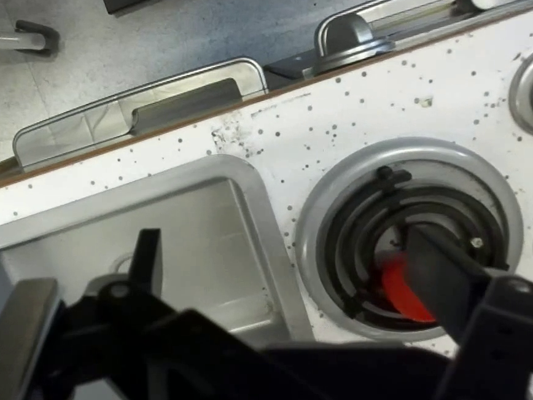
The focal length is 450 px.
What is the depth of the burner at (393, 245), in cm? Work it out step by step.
Actual span ~ 13.4 cm
Endpoints: (322, 310), (485, 161)
Span in the image = sqrt((485 - 322)**2 + (310 - 161)**2) = 221 px
Depth = focal length * actual span / span in the image = 450 * 13.4 / 221 = 27.3 cm
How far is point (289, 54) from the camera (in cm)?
81.6
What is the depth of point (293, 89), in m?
0.270
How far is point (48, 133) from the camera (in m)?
0.423
